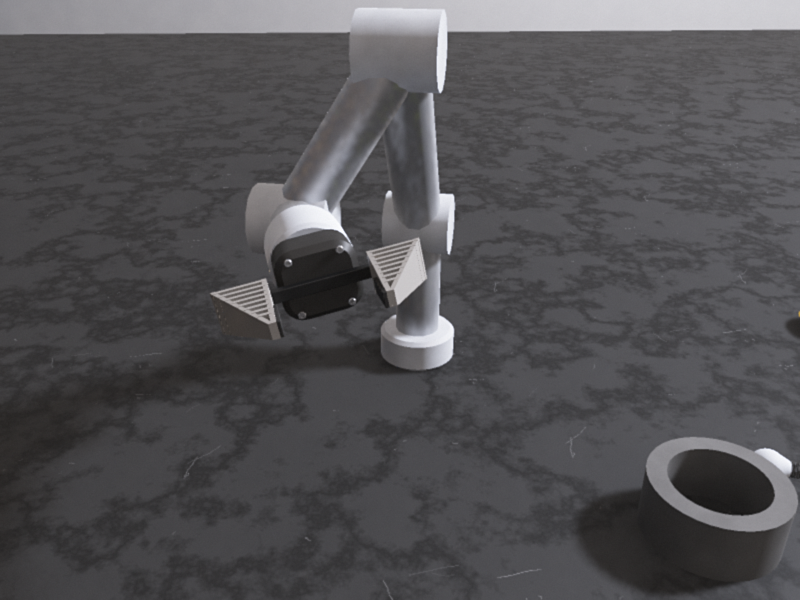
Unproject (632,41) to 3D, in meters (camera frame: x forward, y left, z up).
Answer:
(3.230, -1.020, 1.134)

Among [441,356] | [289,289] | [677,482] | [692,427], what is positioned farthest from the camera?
[441,356]

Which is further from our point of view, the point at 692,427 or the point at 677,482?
the point at 692,427

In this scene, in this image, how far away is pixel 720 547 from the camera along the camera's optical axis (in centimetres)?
51.8

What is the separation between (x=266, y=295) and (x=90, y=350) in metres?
0.46

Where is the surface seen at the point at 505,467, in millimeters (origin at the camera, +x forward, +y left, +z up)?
(643, -92, -146)

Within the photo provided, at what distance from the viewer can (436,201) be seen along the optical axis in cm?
70.0

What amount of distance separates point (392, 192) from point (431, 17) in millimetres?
191

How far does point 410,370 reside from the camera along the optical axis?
785 millimetres

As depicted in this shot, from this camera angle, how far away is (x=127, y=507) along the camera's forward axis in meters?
0.60

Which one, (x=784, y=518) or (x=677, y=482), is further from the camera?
(x=677, y=482)

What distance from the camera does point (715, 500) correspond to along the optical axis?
606 millimetres

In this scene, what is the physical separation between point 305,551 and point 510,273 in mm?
556

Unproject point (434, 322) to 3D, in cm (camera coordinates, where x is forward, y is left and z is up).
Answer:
(78.2, -3.7, -2.4)

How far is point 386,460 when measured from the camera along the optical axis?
0.65 m

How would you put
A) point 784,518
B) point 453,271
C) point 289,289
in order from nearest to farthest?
point 289,289
point 784,518
point 453,271

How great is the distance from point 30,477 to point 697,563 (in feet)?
1.77

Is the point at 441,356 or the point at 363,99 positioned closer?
the point at 363,99

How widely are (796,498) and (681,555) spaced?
94mm

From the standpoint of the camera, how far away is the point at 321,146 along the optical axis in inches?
22.80

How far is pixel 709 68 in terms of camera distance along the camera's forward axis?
2.58 m

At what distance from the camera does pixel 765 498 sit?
0.56m

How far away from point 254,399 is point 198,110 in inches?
54.88
